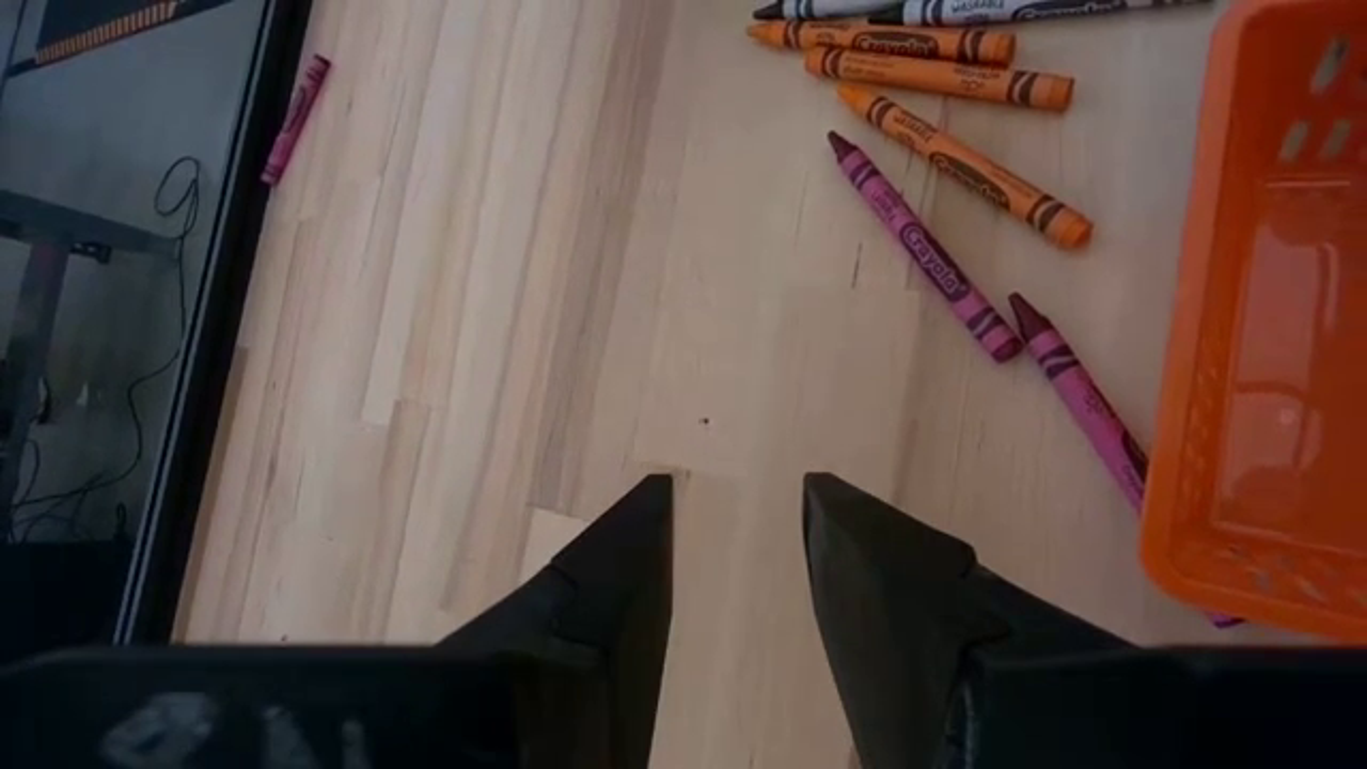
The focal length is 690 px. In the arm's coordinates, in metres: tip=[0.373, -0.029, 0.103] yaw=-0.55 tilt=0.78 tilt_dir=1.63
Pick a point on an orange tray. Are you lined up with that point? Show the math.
Orange tray: at (1254, 509)
Spot straight below the gripper: (906, 542)
Offset right in the picture ≈ 0.080 m
Offset up in the picture ≈ 0.005 m
Picture right, in the arm's axes = (cos(yaw), sin(yaw)) = (cos(-0.55), sin(-0.55)) = (0.853, -0.523)
Picture up, in the arm's axes = (-sin(yaw), cos(yaw)) = (0.523, 0.853)
Move = offset right · picture right + offset up · picture up = 0.080 · (0.853, -0.523) + 0.005 · (0.523, 0.853) = (0.071, -0.038) m
Goal = tip + move = (0.373, -0.029) + (0.071, -0.038) = (0.444, -0.067) m
Distance to move = √(0.071² + (-0.038)²) = 0.081 m
Lined up (within 0.02 m)? 0.081 ≥ 0.02, so no
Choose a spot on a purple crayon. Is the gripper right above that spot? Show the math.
Purple crayon: at (990, 330)
Spot straight below the gripper: (906, 542)
Offset right in the picture ≈ 0.029 m
Offset up in the picture ≈ 0.056 m
Picture right, in the arm's axes = (cos(yaw), sin(yaw)) = (cos(-0.55), sin(-0.55)) = (0.853, -0.523)
Picture up, in the arm's axes = (-sin(yaw), cos(yaw)) = (0.523, 0.853)
Move = offset right · picture right + offset up · picture up = 0.029 · (0.853, -0.523) + 0.056 · (0.523, 0.853) = (0.054, 0.033) m
Goal = tip + move = (0.373, -0.029) + (0.054, 0.033) = (0.427, 0.004) m
Distance to move = √(0.054² + 0.033²) = 0.063 m
Lined up (within 0.02 m)? 0.063 ≥ 0.02, so no
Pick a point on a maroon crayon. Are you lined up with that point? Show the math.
Maroon crayon: at (306, 95)
Spot straight below the gripper: (906, 542)
Offset right in the picture ≈ -0.315 m
Offset up in the picture ≈ 0.261 m
Picture right, in the arm's axes = (cos(yaw), sin(yaw)) = (cos(-0.55), sin(-0.55)) = (0.853, -0.523)
Picture up, in the arm's axes = (-sin(yaw), cos(yaw)) = (0.523, 0.853)
Move = offset right · picture right + offset up · picture up = -0.315 · (0.853, -0.523) + 0.261 · (0.523, 0.853) = (-0.132, 0.387) m
Goal = tip + move = (0.373, -0.029) + (-0.132, 0.387) = (0.241, 0.358) m
Distance to move = √((-0.132)² + 0.387²) = 0.409 m
Lined up (within 0.02 m)? 0.409 ≥ 0.02, so no
